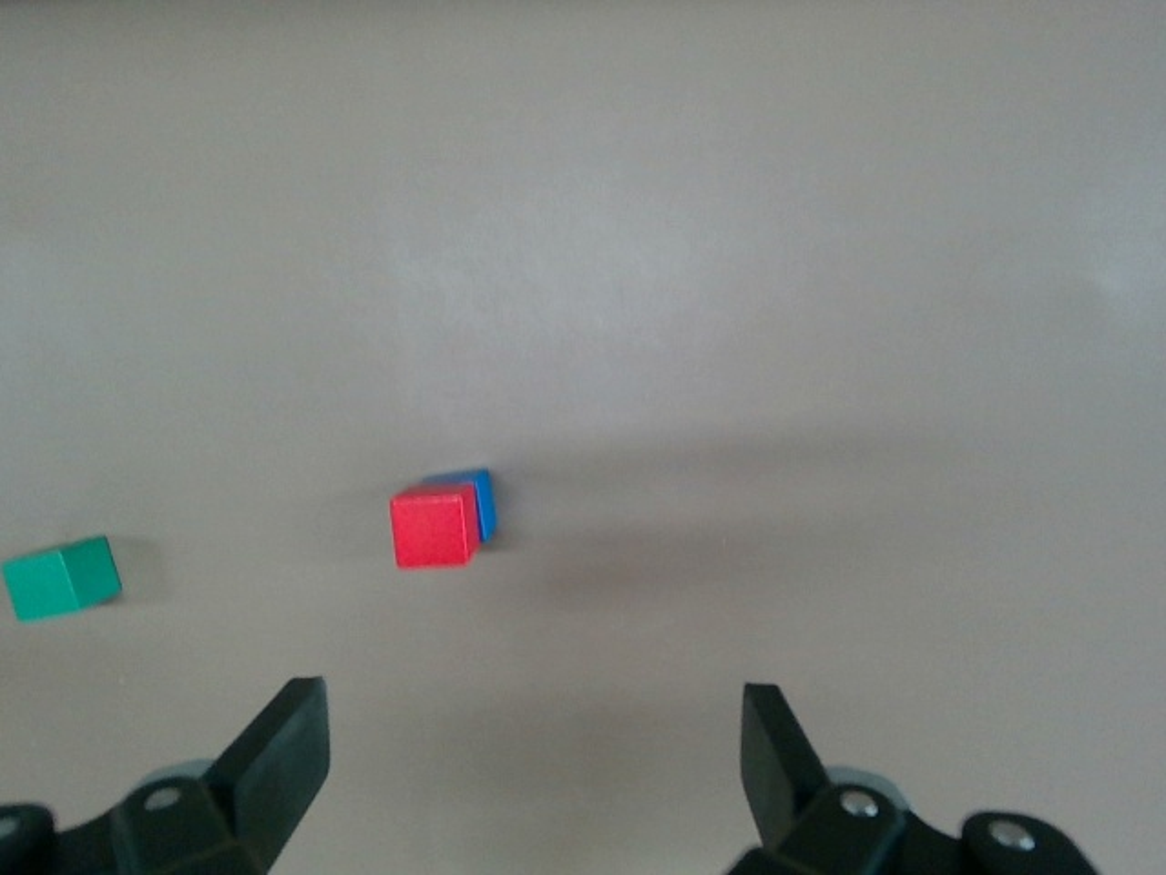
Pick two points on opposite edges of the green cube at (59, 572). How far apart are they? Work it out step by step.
Physical span ≈ 5.0 cm
Opposite edges: (53, 547), (70, 610)
Span in the image = √((70 - 53)² + (610 - 547)²) = 65 px
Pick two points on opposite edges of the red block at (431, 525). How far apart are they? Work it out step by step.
Physical span ≈ 5.7 cm
Opposite edges: (392, 527), (478, 523)
Span in the image = √((478 - 392)² + (527 - 523)²) = 86 px
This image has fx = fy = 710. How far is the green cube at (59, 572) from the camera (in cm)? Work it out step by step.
Distance = focal length × physical span / span in the image = 710 × 5.0 / 65 = 54.6 cm
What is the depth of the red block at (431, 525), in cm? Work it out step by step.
Distance = focal length × physical span / span in the image = 710 × 5.7 / 86 = 47.1 cm
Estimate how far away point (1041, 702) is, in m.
0.58
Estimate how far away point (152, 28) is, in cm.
52.4
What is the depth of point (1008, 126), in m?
0.52
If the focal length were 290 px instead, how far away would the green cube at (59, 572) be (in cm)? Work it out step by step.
Distance = focal length × physical span / span in the image = 290 × 5.0 / 65 = 22.3 cm
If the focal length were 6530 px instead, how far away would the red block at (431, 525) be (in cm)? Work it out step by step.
Distance = focal length × physical span / span in the image = 6530 × 5.7 / 86 = 432.8 cm
